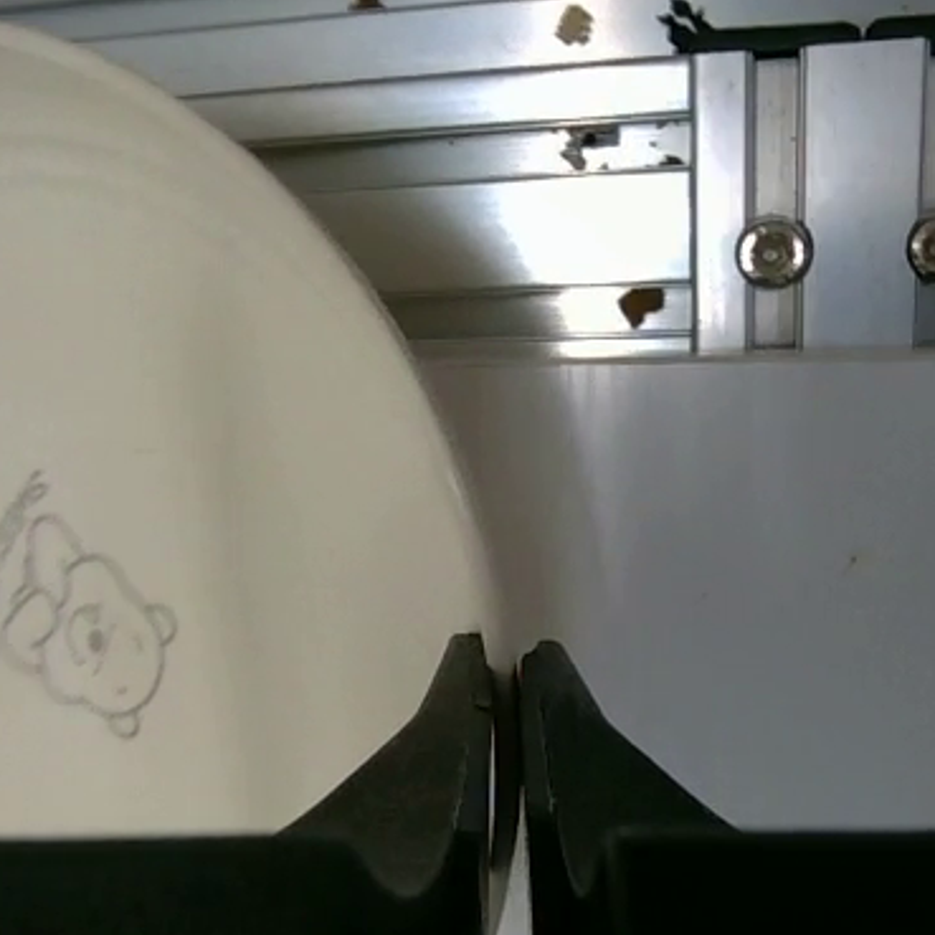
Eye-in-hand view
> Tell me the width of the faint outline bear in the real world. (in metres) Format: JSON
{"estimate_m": 0.034}
